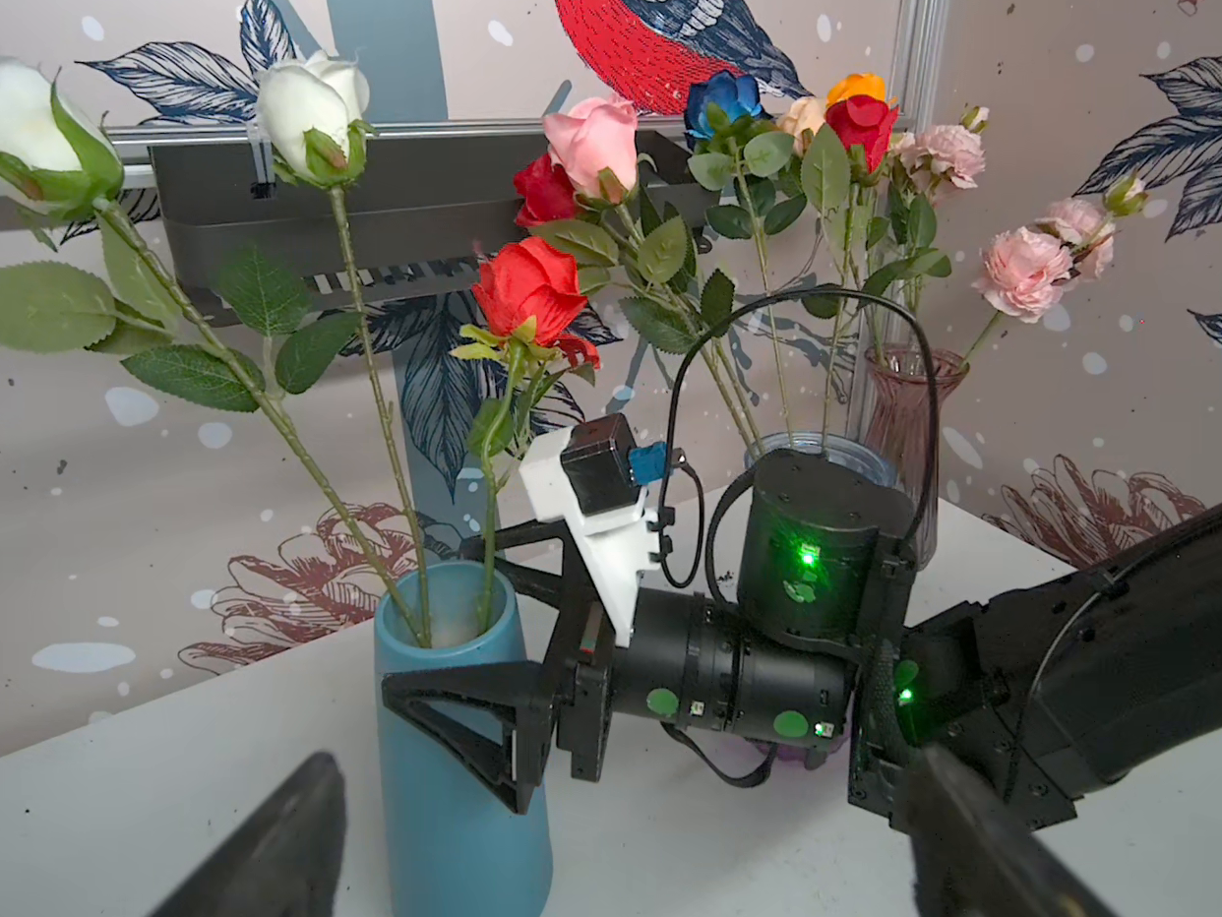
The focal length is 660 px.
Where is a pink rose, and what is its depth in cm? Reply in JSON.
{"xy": [1028, 260], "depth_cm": 54.9}
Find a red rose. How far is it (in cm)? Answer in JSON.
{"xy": [864, 116], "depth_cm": 49.3}
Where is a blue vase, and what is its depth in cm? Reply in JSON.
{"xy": [470, 854], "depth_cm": 36.1}
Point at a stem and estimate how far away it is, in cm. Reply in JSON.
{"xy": [109, 211], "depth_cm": 28.0}
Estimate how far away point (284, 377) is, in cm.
32.6
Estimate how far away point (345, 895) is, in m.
0.43
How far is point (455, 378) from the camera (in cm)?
66.1
